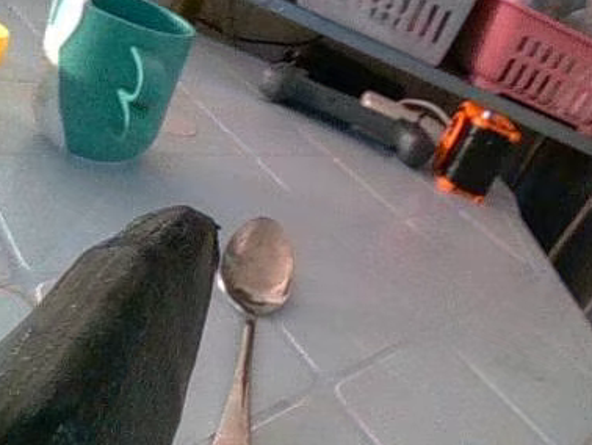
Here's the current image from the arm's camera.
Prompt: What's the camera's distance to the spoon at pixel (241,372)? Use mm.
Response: 286mm

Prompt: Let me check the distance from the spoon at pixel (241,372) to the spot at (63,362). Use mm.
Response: 229mm

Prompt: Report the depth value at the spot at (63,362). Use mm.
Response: 63mm

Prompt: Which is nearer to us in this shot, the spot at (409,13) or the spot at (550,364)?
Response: The spot at (550,364)

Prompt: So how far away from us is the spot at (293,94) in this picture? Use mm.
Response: 678mm

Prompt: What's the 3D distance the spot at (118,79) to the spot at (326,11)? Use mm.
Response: 520mm

